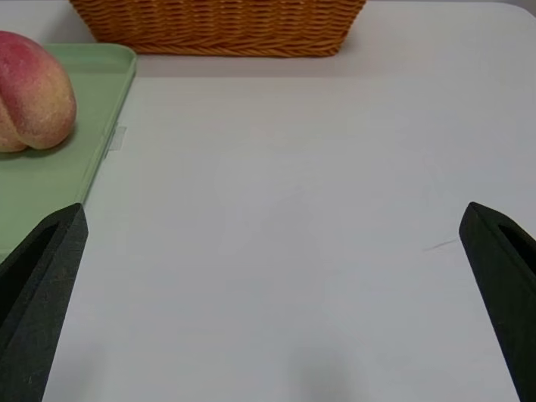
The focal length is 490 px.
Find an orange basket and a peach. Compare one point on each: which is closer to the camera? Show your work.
Orange basket: pixel (271, 10), depth ≈ 40.8 cm
Peach: pixel (15, 103), depth ≈ 28.9 cm
Compare the depths: 28.9 < 40.8
Closer: peach
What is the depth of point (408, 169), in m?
0.32
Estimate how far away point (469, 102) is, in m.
0.39
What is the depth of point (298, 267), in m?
0.26
